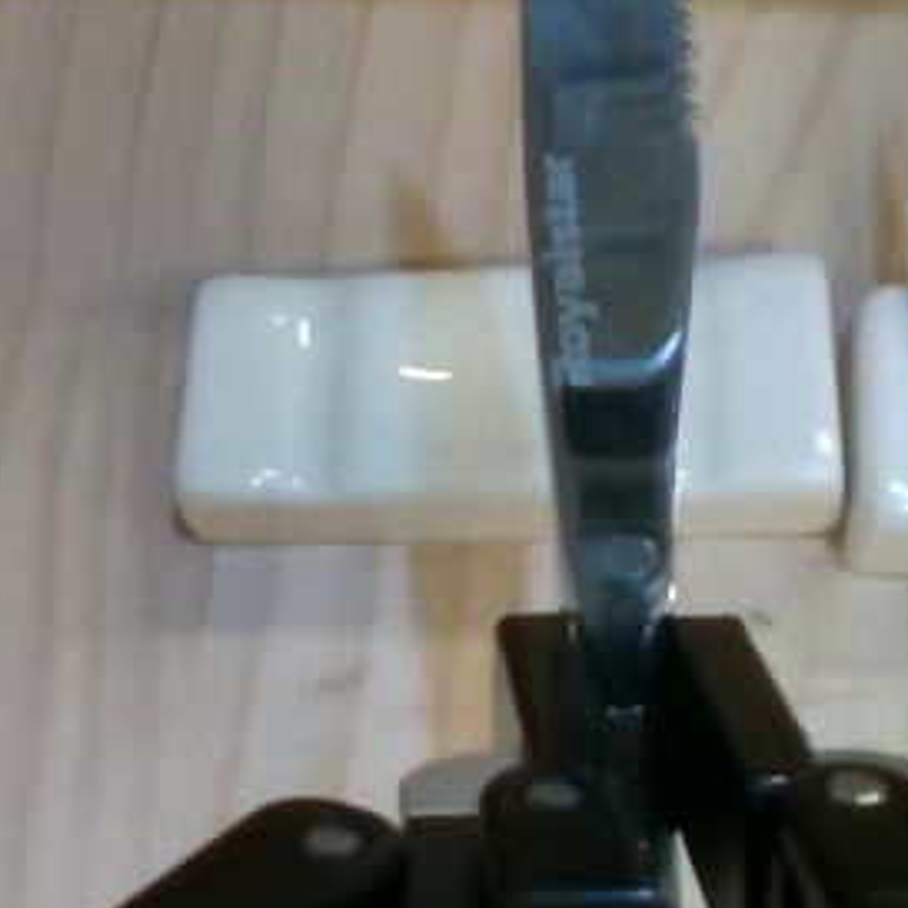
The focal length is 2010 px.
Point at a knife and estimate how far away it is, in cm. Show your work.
Position in the image: (603, 118)
Edges: (527, 172), (696, 172)
Apparent size = 696 − 527 = 169 px
Real size ≈ 1.3 cm
Distance = focal length × real size ÷ apparent size = 2010 × 1.3 ÷ 169 = 15.5 cm
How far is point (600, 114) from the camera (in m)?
0.161
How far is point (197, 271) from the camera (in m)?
0.359
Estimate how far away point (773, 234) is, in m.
0.340
